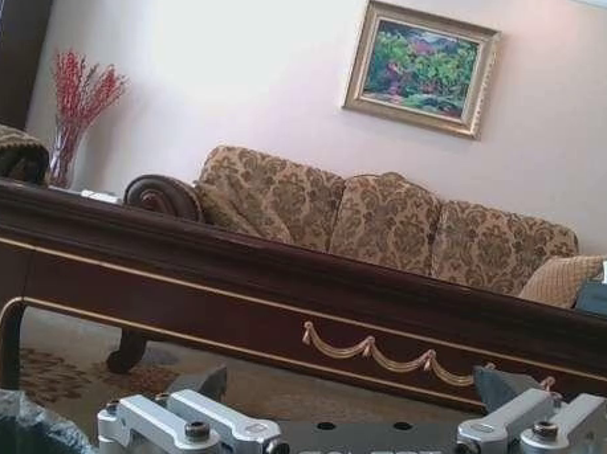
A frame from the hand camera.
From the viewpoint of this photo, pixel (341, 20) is 3.1m away.
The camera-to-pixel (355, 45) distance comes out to 3.1m.
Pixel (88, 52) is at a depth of 3.2m.
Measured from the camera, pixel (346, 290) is 0.9m away.
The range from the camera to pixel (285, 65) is 3.1m.
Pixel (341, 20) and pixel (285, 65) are 0.4m apart.
